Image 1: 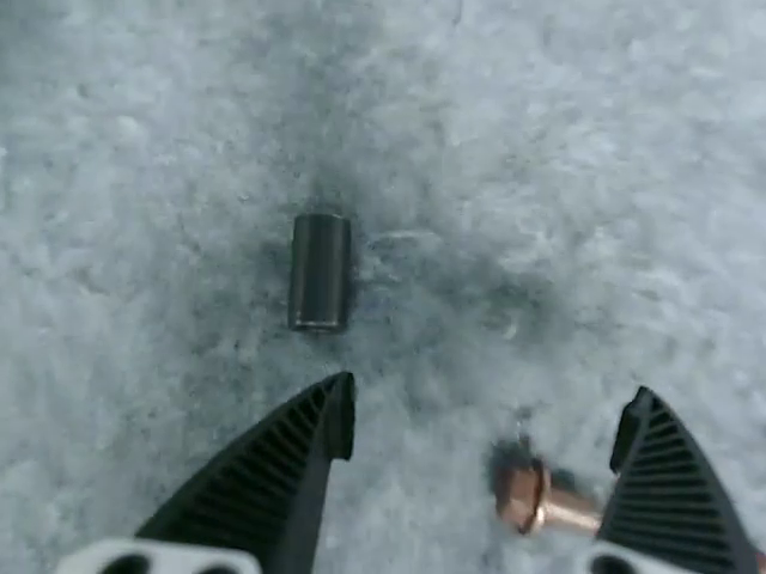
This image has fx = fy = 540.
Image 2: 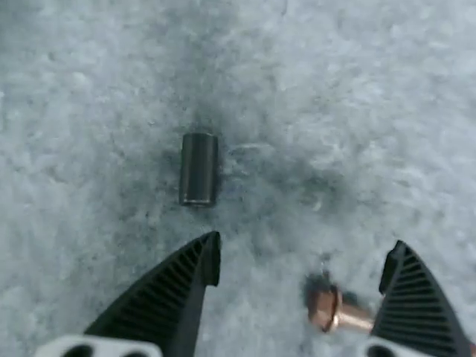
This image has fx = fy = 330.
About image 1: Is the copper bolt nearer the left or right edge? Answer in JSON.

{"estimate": "right"}

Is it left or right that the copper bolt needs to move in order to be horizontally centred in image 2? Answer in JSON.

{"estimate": "left"}

